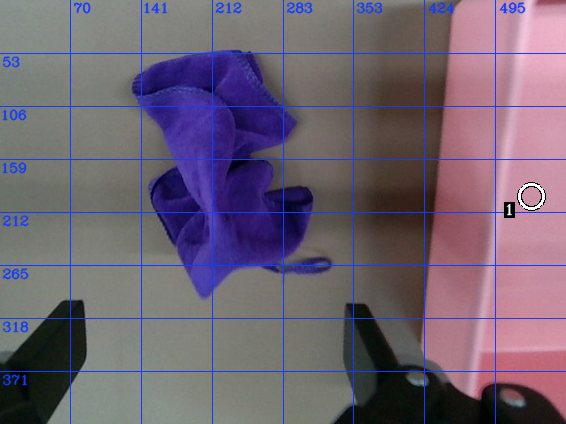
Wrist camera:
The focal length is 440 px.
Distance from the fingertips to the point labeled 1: 0.291m.
